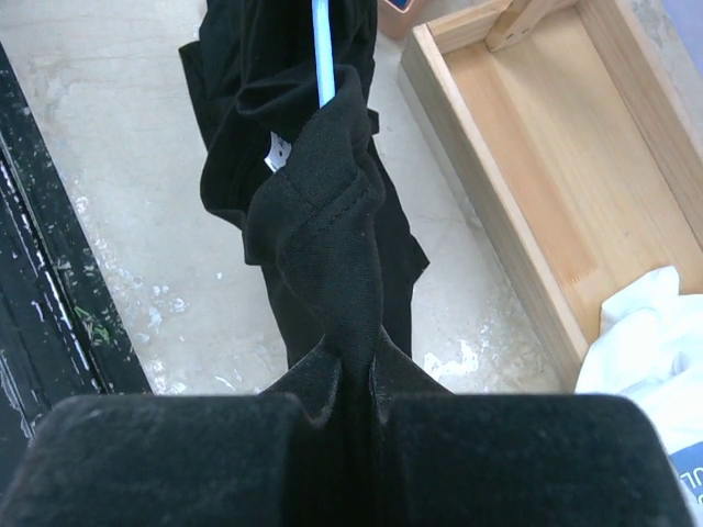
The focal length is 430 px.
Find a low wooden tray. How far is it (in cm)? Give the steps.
Location: (562, 131)
Edge pixels: (479, 215), (679, 109)
Span in the image = sqrt((679 - 479)^2 + (215 - 109)^2) = 226 px
Physical span ≈ 23.7 cm
Depth = focal length * physical span / span in the image = 430 * 23.7 / 226 = 45.1 cm
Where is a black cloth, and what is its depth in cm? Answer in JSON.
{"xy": [249, 66], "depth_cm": 15.2}
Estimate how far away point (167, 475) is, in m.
0.03
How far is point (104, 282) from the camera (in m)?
0.40
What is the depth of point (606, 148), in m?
0.48
